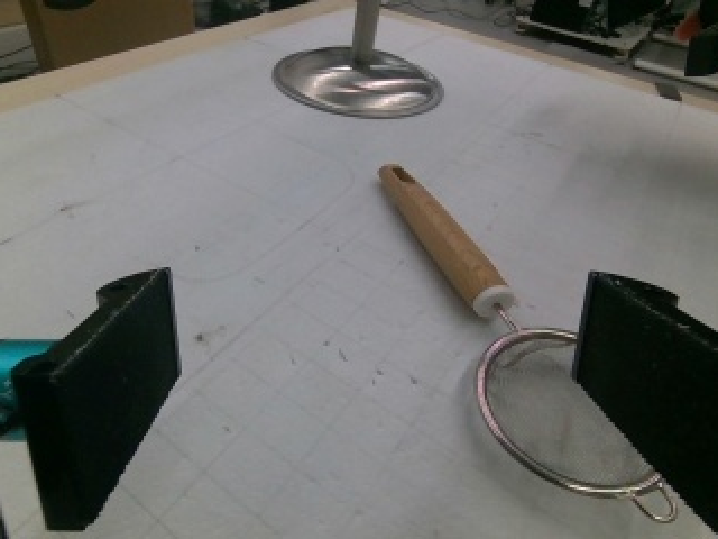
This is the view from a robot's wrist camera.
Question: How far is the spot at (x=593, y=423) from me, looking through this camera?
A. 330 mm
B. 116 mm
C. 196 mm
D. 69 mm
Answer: C. 196 mm

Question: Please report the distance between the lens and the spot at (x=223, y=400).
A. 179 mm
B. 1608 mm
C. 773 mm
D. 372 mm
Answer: A. 179 mm

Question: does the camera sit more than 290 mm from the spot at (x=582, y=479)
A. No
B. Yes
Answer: A. No

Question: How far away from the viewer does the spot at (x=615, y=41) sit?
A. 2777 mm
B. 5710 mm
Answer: A. 2777 mm

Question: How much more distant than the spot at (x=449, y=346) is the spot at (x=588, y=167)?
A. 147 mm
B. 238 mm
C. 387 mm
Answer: A. 147 mm

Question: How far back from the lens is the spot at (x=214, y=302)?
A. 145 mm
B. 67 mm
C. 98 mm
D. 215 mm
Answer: D. 215 mm

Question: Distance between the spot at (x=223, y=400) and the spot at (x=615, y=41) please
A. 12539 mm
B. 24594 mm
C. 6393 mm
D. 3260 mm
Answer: D. 3260 mm

